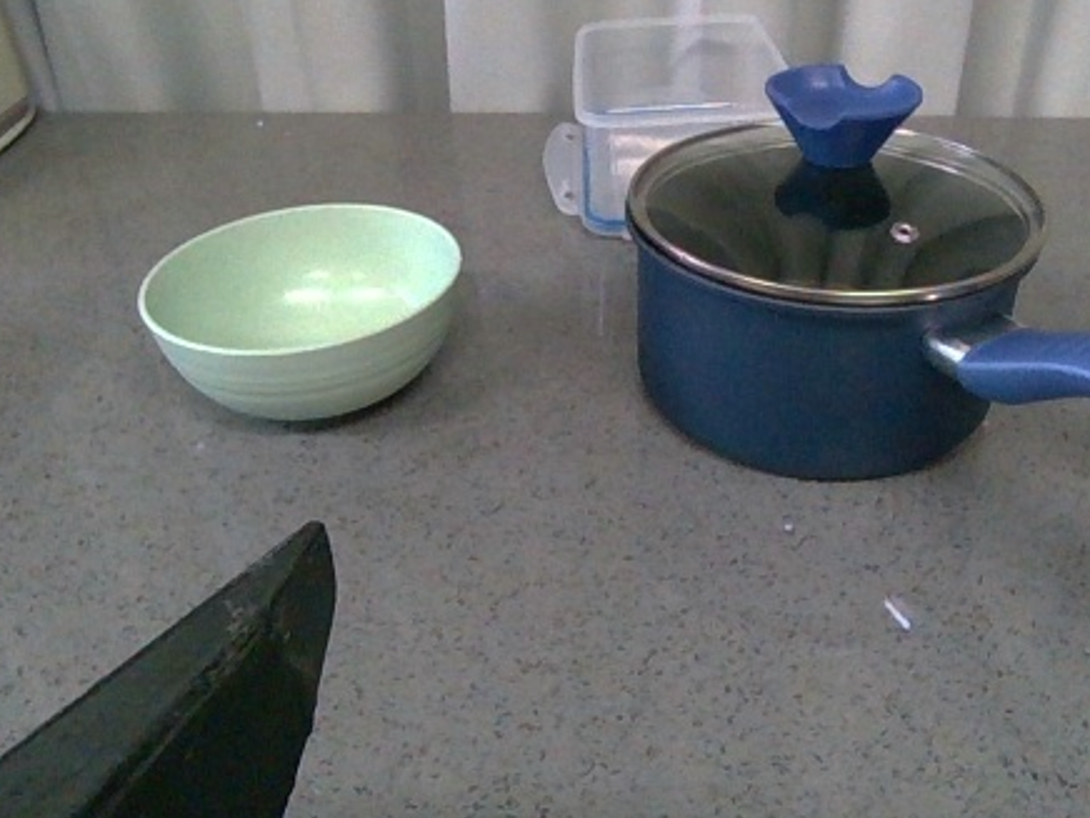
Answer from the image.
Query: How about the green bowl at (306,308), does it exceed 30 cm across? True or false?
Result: false
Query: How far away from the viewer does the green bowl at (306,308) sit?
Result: around 48.8 cm
